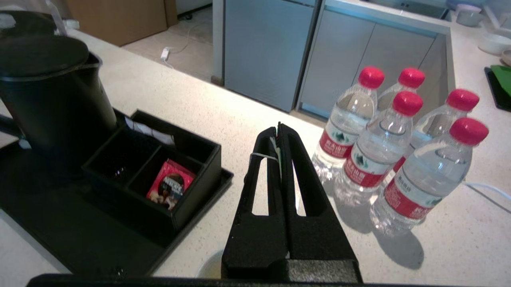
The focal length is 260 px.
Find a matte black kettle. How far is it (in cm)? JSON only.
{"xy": [54, 98], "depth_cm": 34.3}
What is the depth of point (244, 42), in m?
1.67
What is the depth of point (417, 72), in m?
0.35
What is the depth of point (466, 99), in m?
0.32
